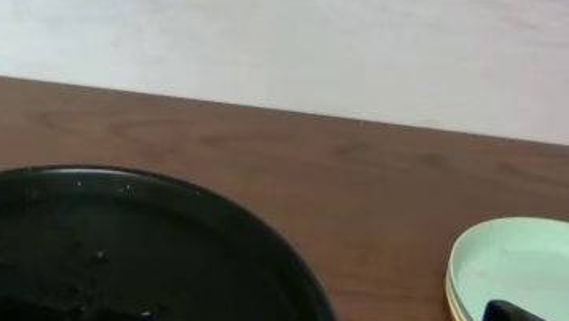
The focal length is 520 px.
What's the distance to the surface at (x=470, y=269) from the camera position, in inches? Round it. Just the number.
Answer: 15
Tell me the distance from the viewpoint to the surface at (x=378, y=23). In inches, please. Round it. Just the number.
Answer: 23
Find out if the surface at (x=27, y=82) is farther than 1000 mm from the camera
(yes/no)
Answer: no
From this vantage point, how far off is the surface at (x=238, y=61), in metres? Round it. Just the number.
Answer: 0.61
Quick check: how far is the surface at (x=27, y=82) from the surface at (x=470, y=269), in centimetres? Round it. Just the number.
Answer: 56
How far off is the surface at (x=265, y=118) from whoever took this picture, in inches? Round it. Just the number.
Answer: 24
